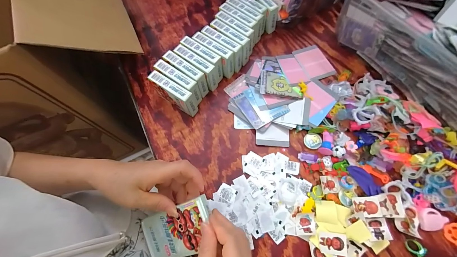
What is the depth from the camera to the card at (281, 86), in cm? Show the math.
Edge pixels: (260, 88), (302, 94)
Actual size across the line of sight ≈ 9.0 cm
Size in the image = √((302 − 260)² + (94 − 88)²) = 42 px
Focal length ≈ 200 px
Depth = focal length × actual size ÷ size in the image = 200 × 9.0 ÷ 42 = 42.9 cm
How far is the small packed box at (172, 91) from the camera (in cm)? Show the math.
Edge pixels: (153, 70), (197, 112)
Actual size across the line of sight ≈ 11.9 cm
Size in the image = √((197 − 153)² + (112 − 70)²) = 61 px
Depth = focal length × actual size ÷ size in the image = 200 × 11.9 ÷ 61 = 39.0 cm
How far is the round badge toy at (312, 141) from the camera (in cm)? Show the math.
Edge pixels: (303, 140), (322, 140)
Actual size across the line of sight ≈ 3.6 cm
Size in the image = 322 − 303 = 19 px
Depth = focal length × actual size ÷ size in the image = 200 × 3.6 ÷ 19 = 37.9 cm
